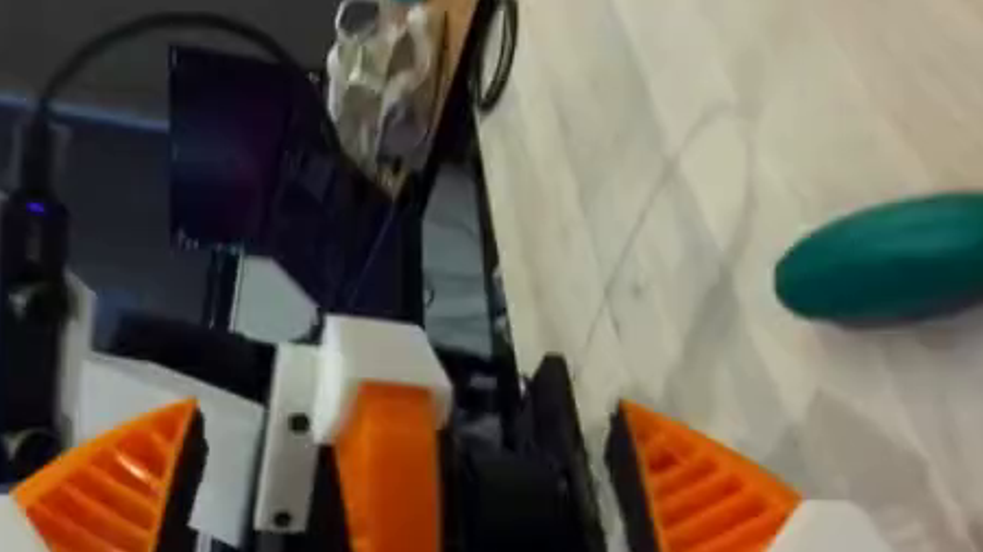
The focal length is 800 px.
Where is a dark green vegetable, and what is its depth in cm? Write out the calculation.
Position in the image: (916, 254)
Opposite edges: (909, 200), (928, 316)
Size in pixels = √((928 - 909)² + (316 - 200)²) = 118 px
Real size ≈ 3.5 cm
Distance = focal length · real size / size in pixels = 800 · 3.5 / 118 = 23.7 cm
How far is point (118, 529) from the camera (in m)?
0.162
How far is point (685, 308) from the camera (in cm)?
38.6
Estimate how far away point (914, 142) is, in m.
0.263
